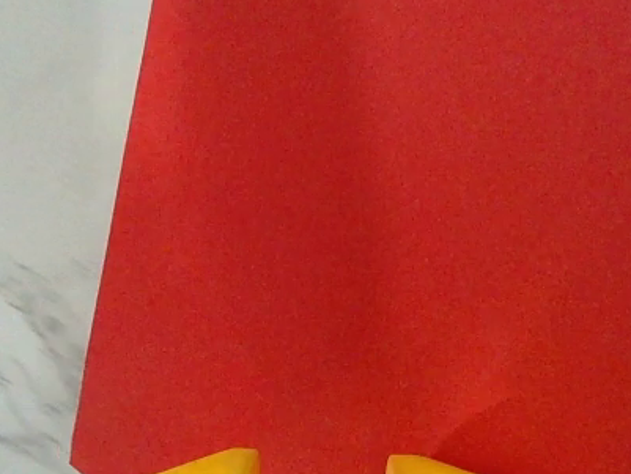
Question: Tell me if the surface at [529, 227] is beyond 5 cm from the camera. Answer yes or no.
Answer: yes

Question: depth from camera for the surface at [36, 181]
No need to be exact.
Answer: ~14 cm

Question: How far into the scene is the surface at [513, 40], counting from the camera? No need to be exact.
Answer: ~8 cm

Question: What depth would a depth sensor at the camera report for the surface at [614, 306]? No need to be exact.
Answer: ~8 cm

